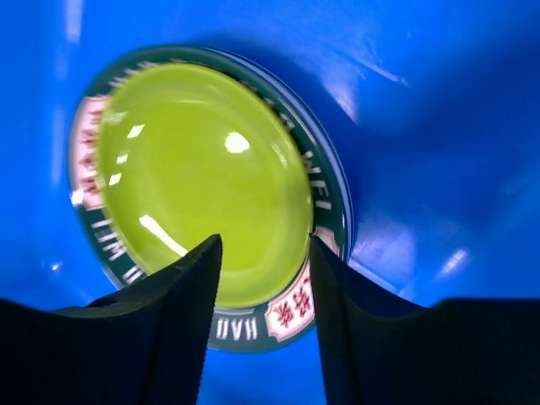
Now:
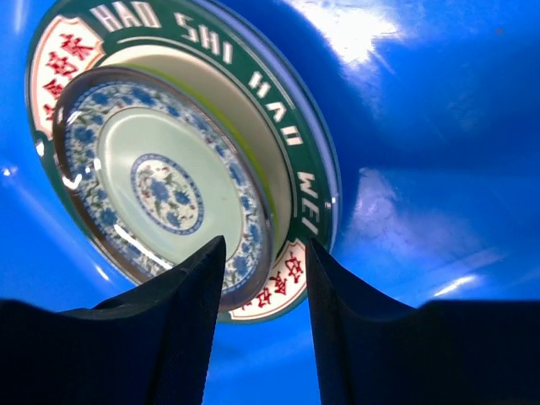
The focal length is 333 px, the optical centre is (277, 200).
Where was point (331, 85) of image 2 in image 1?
[305, 81]
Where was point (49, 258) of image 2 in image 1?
hidden
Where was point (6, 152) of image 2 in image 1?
[53, 251]
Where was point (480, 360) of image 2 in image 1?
on the gripper
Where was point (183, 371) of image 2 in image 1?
on the gripper
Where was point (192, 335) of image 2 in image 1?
on the gripper
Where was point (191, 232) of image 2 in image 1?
hidden
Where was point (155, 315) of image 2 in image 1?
on the gripper
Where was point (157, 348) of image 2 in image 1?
on the gripper
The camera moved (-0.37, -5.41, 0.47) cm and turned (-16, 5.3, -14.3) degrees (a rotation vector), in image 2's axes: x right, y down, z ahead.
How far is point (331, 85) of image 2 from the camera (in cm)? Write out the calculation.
In image 1: (305, 81)
Lens distortion: small
Corrected for the turn = (305, 81) rotated by (16, -5.3, 14.3) degrees = (322, -27)
Disparity in y = -27 − 85 = -112 px
Pixels from centre = -27 − 200 = -227 px
Depth = (focal length × move down − pixels from centre × move ahead) ÷ disparity = (333 × (-5.41) − (-227) × 0.47) ÷ (-112) = (-1801.53 − (-106.69)) ÷ (-112) = -1694.84 ÷ (-112) = 15.1 cm
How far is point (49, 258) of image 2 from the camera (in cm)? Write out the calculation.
In image 1: hidden, so can't triangulate
Estimated depth ≈ 31.7 cm
